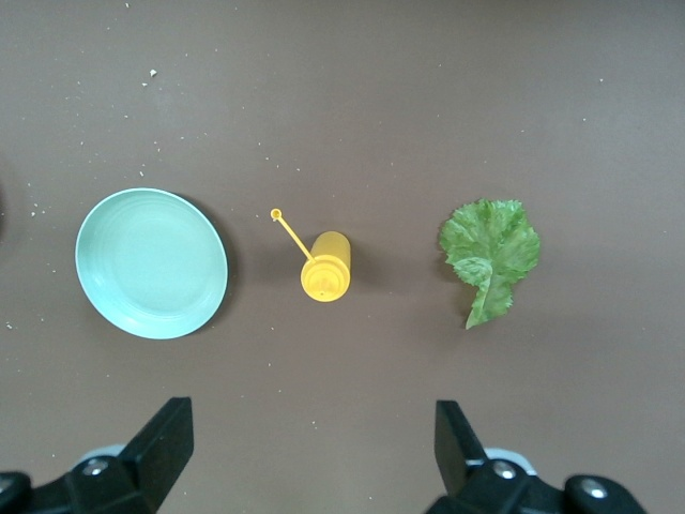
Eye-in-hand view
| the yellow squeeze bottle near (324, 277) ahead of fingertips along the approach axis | 230 millimetres |
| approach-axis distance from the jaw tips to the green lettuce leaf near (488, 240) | 360 millimetres |
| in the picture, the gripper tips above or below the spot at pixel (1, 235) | Below |
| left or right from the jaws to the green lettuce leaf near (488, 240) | Right |
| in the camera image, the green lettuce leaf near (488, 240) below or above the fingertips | Above |
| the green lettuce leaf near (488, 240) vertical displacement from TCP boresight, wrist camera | Up: 41 millimetres |
